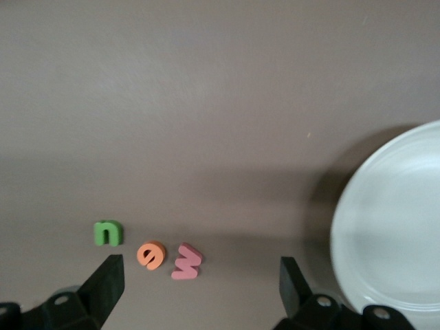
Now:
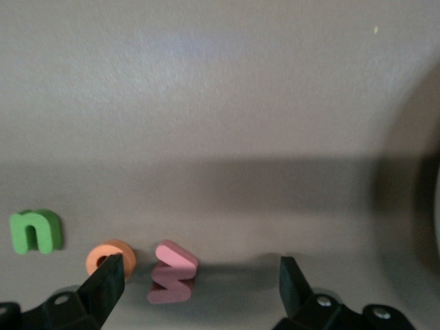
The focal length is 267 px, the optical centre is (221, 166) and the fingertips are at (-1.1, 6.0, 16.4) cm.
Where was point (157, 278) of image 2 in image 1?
[177, 264]
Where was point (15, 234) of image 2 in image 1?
[97, 234]
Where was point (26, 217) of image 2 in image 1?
[104, 224]
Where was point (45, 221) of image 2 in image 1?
[114, 227]
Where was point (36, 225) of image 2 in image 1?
[109, 230]
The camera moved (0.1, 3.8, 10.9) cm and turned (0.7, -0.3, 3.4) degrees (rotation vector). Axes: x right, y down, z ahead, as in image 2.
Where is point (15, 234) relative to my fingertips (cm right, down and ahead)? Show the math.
In image 1: (97, 234)
Lens distortion: small
Corrected for the turn = (97, 234) rotated by (-0.7, 0.3, -3.4) degrees = (103, 245)
Disparity in x = 103 - 15 = 88 px
Pixels from centre = 103 - 221 = -118 px
Depth = (focal length * move right - pixels from centre * move ahead) / disparity = (267 * 0.1 - (-118) * 10.9) / 88 = (26.7 - (-1286.2)) / 88 = 1312.9 / 88 = 14.9 cm
Right of the camera = (x - centre x) * depth / focal length = (15 - 221) * 14.9 / 267 = -11.5 cm
Down from the camera = (y - centre y) * depth / focal length = (234 - 166) * 14.9 / 267 = 3.8 cm
From the fingertips = (right, down, depth) - fingertips = (-11.5, 3.8, 14.9) - (-1.1, 6.0, 16.4) = (-10.4, -2.2, -1.5) cm
Between the fingers? no
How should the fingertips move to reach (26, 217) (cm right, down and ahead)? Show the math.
In image 1: (104, 224)
Lens distortion: small
Corrected for the turn = (104, 224) rotated by (-0.7, 0.3, -3.4) degrees = (109, 234)
Disparity in x = 109 - 26 = 83 px
Pixels from centre = 109 - 221 = -112 px
Depth = (focal length * move right - pixels from centre * move ahead) / disparity = (267 * 0.1 - (-112) * 10.9) / 83 = (26.7 - (-1220.8)) / 83 = 1247.5 / 83 = 15.0 cm
Right of the camera ~ -11.1 cm
Down from the camera ~ 3.0 cm
From the fingertips = (right, down, depth) - fingertips = (-11.1, 3.0, 15.0) - (-1.1, 6.0, 16.4) = (-10.0, -3.0, -1.4) cm
Between the fingers? no
